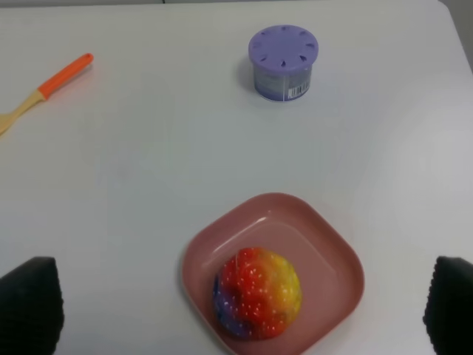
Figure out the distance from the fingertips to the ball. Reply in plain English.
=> From the fingertips, the distance to the ball comes to 20.4 cm.
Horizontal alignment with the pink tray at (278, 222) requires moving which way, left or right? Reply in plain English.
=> With respect to the fingers, the pink tray is located on the right.
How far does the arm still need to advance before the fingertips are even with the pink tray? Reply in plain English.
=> The gripper's remaining advance to be level with the pink tray is 26.9 cm.
